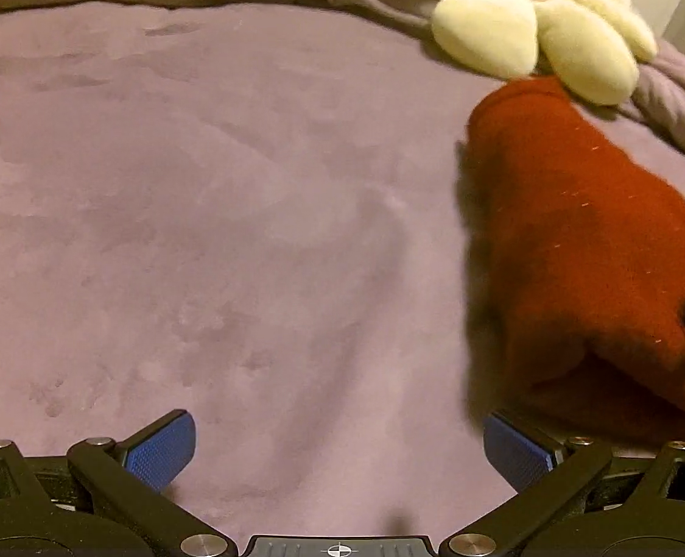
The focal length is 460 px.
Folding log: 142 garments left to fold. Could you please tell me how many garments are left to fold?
There are 142 garments left to fold.
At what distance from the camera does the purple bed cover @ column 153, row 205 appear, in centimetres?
roughly 27.1 centimeters
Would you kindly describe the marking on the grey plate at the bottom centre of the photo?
It has a round black-and-white marking divided into quarters, like a target.
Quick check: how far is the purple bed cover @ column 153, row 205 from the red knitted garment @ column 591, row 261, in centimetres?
roughly 25.8 centimeters
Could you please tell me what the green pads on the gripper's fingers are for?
The pads on the gripper's fingers are actually blue rather than green, and they look meant for gripping objects.
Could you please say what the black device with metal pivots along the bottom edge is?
It is a robotic or hand-held gripper with two fingers.
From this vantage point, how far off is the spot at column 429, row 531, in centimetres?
roughly 17.6 centimeters
